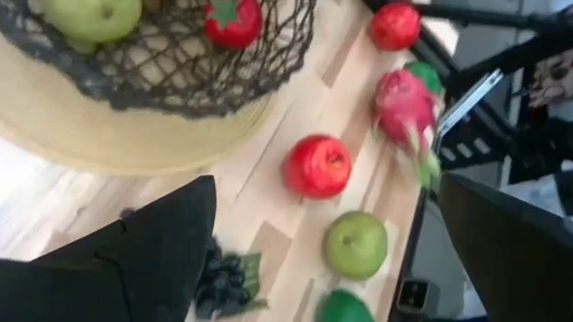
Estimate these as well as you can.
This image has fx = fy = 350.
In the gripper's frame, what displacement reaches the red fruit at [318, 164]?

right: 1 cm / down: 12 cm / forward: 27 cm

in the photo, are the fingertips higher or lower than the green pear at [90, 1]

lower

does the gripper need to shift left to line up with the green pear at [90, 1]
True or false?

true

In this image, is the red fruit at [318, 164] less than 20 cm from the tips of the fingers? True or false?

false

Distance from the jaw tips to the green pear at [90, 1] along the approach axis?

22 cm

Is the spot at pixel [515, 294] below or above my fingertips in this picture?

below

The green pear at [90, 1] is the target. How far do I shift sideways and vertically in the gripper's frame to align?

left: 18 cm / up: 6 cm

